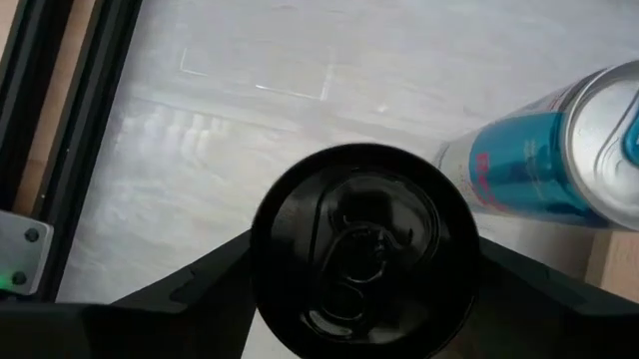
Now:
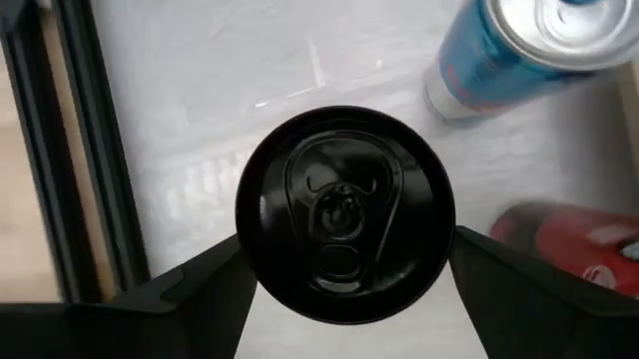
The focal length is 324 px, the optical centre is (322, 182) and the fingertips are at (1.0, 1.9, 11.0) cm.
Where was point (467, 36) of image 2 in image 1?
[524, 139]
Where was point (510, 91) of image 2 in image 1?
[530, 202]
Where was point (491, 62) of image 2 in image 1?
[536, 171]
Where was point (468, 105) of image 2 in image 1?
[477, 193]
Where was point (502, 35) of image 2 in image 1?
[566, 158]
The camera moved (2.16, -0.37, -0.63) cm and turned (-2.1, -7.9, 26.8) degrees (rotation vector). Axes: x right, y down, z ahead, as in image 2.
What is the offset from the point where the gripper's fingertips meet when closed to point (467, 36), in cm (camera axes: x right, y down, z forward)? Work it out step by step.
In image 1: (524, 139)
Lens distortion: small
Without the rotation = (524, 139) rotated by (2.1, 7.9, -26.8) degrees = (543, 15)
Disparity in x = 543 - 467 = 76 px
Pixels from centre = 543 - 322 = 221 px
Depth = (focal length · move right - pixels from centre · move ahead) / disparity = (324 · 2.16 - 221 · (-0.63)) / 76 = (699.84 - (-139.23)) / 76 = 839.07 / 76 = 11.0 cm
Right of the camera = (x - centre x) · depth / focal length = (467 - 322) · 11.0 / 324 = 4.9 cm
Down from the camera = (y - centre y) · depth / focal length = (36 - 182) · 11.0 / 324 = -5.0 cm
From the fingertips = (right, down, depth) - fingertips = (4.9, -5.0, 11.0) - (1.0, 1.9, 11.0) = (3.9, -6.9, 0.0) cm
Between the fingers? no
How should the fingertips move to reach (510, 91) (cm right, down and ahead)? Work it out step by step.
In image 1: (530, 202)
Lens distortion: small
Without the rotation = (530, 202) rotated by (2.1, 7.9, -26.8) degrees = (581, 74)
Disparity in x = 581 - 510 = 71 px
Pixels from centre = 581 - 322 = 259 px
Depth = (focal length · move right - pixels from centre · move ahead) / disparity = (324 · 2.16 - 259 · (-0.63)) / 71 = (699.84 - (-163.17)) / 71 = 863.01 / 71 = 12.2 cm
Right of the camera = (x - centre x) · depth / focal length = (510 - 322) · 12.2 / 324 = 7.1 cm
Down from the camera = (y - centre y) · depth / focal length = (91 - 182) · 12.2 / 324 = -3.4 cm
From the fingertips = (right, down, depth) - fingertips = (7.1, -3.4, 12.2) - (1.0, 1.9, 11.0) = (6.1, -5.3, 1.2) cm
Between the fingers? no
